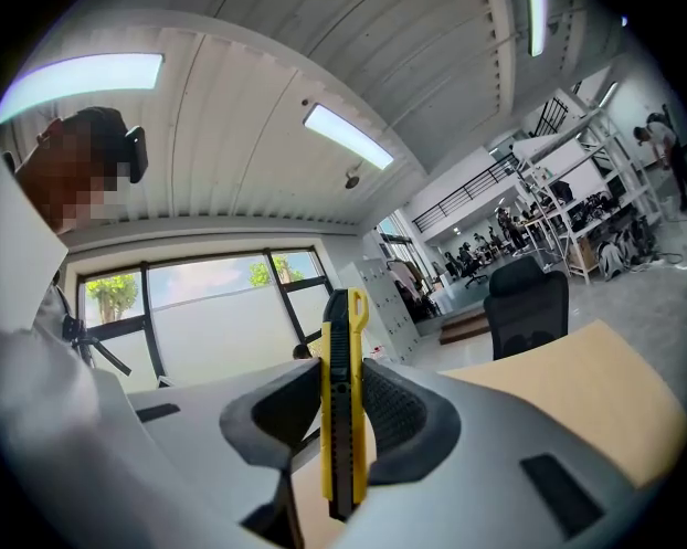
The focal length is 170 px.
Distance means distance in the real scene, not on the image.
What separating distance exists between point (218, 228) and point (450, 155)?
145.53 inches

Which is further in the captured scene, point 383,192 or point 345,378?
point 383,192

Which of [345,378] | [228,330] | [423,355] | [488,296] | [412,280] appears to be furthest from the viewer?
[412,280]

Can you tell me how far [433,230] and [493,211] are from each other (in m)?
1.80

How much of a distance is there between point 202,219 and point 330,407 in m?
2.36

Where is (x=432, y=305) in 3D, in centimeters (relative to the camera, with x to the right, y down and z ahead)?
(187.9, 64.7, 325.5)

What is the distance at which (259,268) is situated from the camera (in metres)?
2.34

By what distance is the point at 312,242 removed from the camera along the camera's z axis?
2.99 meters

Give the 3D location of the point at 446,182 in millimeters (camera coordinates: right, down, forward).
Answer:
(2817, -2529, 3847)

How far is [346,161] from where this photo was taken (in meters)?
1.91

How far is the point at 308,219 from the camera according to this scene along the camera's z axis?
2.78 m

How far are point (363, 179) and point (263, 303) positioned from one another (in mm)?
2347

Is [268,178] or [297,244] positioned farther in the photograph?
[297,244]

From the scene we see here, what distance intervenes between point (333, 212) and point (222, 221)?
178.5cm

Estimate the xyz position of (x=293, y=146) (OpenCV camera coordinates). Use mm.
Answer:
(-503, -1294, 1421)

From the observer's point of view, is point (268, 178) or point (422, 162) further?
point (422, 162)

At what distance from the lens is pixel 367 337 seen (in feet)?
8.22

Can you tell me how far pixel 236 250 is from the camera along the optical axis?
6.977 feet

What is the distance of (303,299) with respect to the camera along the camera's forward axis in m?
2.52

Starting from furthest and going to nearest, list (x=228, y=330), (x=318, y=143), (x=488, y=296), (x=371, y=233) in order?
(x=371, y=233) → (x=228, y=330) → (x=318, y=143) → (x=488, y=296)

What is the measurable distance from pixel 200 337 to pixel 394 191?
375.0cm

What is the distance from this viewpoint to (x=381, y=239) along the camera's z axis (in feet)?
14.61

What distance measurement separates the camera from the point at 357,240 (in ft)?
12.07
